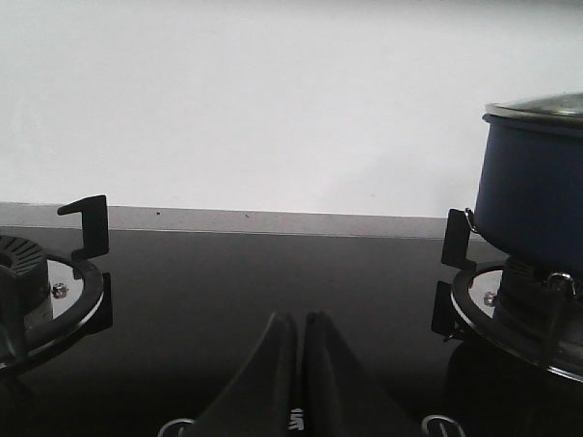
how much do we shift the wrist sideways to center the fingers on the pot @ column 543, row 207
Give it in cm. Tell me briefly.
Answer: Probably 14.5 cm right.
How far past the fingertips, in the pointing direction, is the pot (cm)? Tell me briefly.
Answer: About 16.7 cm, forward only.
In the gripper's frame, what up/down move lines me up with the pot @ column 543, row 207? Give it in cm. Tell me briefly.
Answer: The gripper should go 2.5 cm down.
